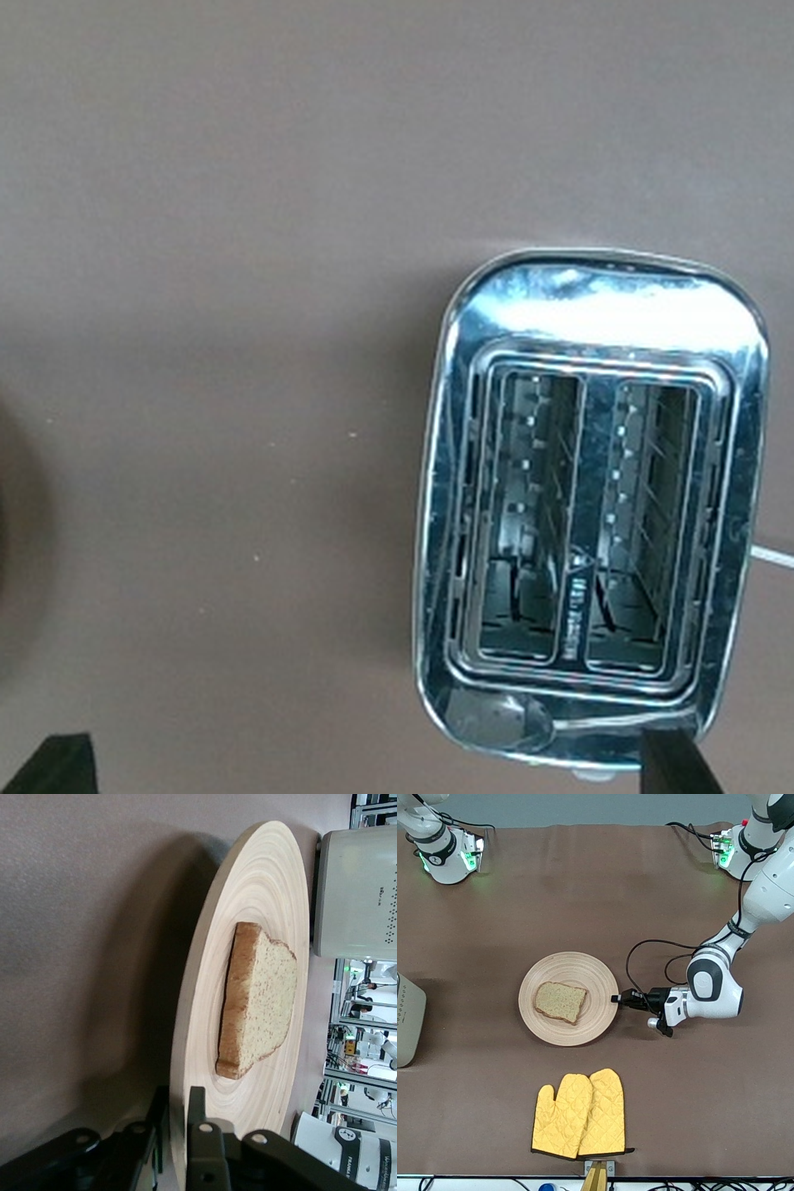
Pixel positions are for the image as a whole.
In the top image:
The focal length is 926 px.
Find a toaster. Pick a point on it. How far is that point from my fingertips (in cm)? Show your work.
Where the fingertips would meet: at (369, 747), depth ≈ 16.4 cm
Toaster: at (600, 506), depth ≈ 42.6 cm
Ahead = object depth - fingertip depth = 42.6 - 16.4 = 26.2 cm
Right of the fingertips ≈ 8.9 cm
Down from the fingertips ≈ -1.6 cm
Total distance = √(ahead² + right² + down²) = √(26.2² + 8.9² + (-1.6)²) = 27.7 cm
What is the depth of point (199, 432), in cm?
62.3
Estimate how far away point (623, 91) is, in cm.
56.7
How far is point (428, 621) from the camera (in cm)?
44.3
